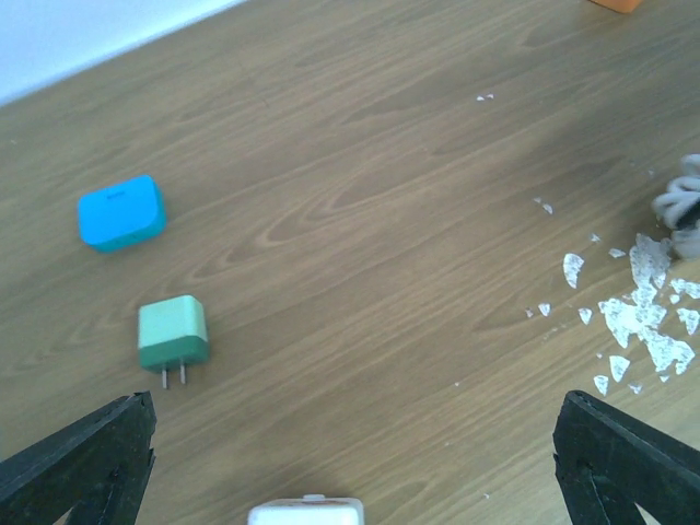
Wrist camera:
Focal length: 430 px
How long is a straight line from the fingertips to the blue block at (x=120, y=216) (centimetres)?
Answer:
Looks like 32.0 cm.
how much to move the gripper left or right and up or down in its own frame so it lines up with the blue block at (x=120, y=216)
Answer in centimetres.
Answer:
Move the gripper 18.5 cm left and 3.9 cm down.
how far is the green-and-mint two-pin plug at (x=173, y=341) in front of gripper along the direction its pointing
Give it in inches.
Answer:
Around 6.5 in forward.
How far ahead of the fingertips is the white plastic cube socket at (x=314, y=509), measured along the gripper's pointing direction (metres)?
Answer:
About 0.067 m along the axis.
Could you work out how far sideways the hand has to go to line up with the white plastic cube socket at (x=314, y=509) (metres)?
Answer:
Around 0.018 m left.
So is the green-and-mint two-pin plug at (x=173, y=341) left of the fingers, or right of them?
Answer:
The answer is left.
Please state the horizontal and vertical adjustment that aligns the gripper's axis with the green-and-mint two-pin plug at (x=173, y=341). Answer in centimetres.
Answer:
Go 11.8 cm left and 9.7 cm down.
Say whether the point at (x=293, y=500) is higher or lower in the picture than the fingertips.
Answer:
In the picture, the point at (x=293, y=500) appears lower than the fingertips.
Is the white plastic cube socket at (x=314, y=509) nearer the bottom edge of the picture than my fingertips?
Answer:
Yes.
